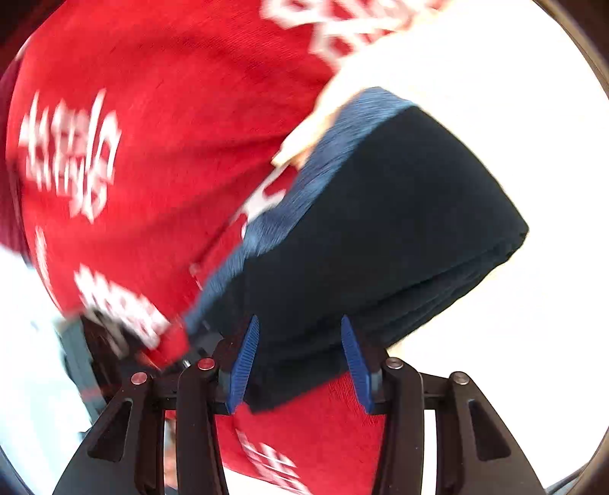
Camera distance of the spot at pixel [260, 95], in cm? 20.2
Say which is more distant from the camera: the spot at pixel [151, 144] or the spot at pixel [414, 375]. spot at pixel [151, 144]
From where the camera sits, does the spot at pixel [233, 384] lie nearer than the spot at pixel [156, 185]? yes
